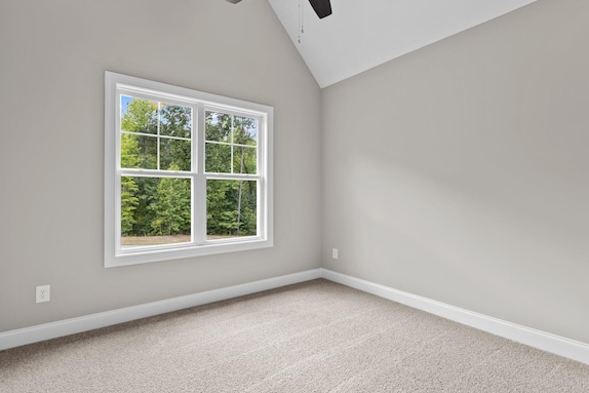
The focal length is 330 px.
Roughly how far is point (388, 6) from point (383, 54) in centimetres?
50

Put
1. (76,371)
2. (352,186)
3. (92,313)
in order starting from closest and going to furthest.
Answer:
1. (76,371)
2. (92,313)
3. (352,186)

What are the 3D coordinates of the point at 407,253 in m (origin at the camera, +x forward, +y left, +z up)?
(3.41, -1.16, -0.59)

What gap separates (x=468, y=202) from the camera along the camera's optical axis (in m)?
2.92

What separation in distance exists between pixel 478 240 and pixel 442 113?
3.90 feet

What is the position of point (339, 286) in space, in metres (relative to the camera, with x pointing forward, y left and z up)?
(3.99, -0.54, -1.09)

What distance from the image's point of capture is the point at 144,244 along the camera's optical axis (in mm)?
3104

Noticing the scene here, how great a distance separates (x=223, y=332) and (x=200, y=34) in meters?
2.84

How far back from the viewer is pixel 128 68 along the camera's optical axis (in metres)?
2.85

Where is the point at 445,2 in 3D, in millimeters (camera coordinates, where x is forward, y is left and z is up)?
(2814, -1288, 1655)

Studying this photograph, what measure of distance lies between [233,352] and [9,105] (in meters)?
2.42

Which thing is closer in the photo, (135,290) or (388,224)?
(135,290)

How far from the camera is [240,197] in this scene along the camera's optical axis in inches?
151

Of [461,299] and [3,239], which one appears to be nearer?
[3,239]

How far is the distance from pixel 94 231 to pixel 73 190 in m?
0.38

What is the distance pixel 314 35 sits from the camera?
3812 mm

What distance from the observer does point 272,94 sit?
3869 millimetres

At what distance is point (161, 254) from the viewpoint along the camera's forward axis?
3.05 meters

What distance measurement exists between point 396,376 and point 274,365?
2.57ft

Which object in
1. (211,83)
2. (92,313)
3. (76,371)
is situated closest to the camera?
(76,371)

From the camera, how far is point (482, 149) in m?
2.81

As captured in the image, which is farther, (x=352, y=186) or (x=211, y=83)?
(x=352, y=186)

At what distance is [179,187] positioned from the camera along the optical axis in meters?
3.30
